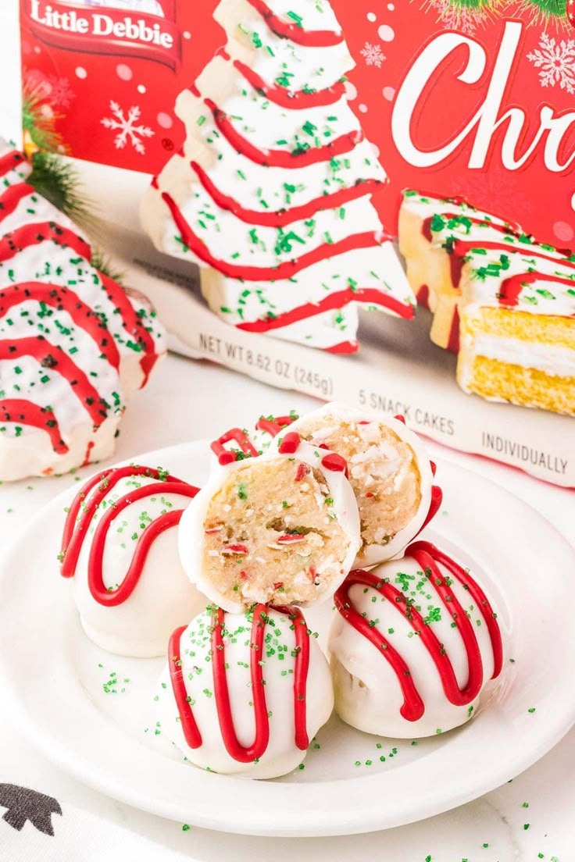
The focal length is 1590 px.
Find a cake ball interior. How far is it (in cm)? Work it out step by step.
Pixel: (273, 533)
Edge pixels: (258, 601), (291, 459)
Size in pixels = √((291 - 258)² + (601 - 459)²) = 146 px
Real size ≈ 3.3 cm
Depth = focal length × real size / size in pixels = 1590 × 3.3 / 146 = 35.9 cm
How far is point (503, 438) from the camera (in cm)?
45.5
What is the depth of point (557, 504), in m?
0.445
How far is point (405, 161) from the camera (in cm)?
43.8
